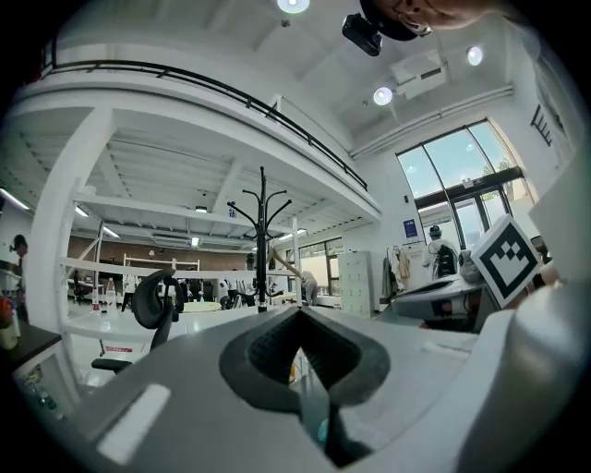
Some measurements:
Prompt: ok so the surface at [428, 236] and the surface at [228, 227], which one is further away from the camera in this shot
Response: surface at [428, 236]

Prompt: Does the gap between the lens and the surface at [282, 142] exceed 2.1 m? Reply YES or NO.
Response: NO

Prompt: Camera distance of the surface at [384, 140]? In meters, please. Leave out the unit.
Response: 3.23

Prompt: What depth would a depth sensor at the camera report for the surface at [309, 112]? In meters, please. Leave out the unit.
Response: 2.75

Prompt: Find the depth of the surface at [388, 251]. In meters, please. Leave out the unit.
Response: 3.25

